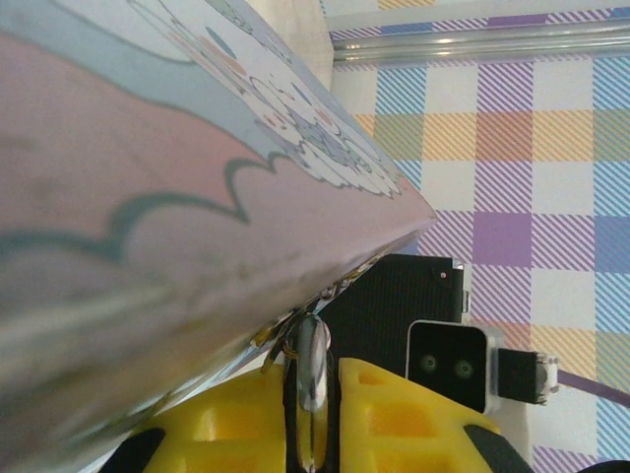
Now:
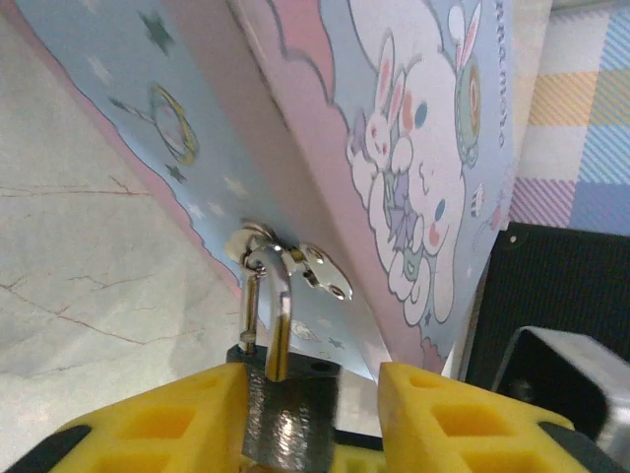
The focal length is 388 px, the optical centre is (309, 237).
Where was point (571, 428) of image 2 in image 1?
on the gripper
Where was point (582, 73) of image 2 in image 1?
[363, 115]
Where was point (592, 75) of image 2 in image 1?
[370, 117]
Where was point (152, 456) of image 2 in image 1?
on the gripper
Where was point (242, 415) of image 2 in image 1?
on the gripper
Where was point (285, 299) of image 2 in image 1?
moved
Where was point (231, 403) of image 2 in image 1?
on the gripper
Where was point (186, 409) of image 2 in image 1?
on the gripper
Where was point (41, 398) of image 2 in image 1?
out of view
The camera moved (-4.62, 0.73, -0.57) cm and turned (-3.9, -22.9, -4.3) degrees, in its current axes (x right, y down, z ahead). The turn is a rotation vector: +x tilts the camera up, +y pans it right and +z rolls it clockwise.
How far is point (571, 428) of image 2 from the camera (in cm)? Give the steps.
Match in image 1: it moves with the camera, so can't triangulate
Depth ≈ 6.2 cm
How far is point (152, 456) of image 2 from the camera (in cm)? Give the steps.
Match in image 1: it moves with the camera, so can't triangulate
Depth ≈ 5.7 cm
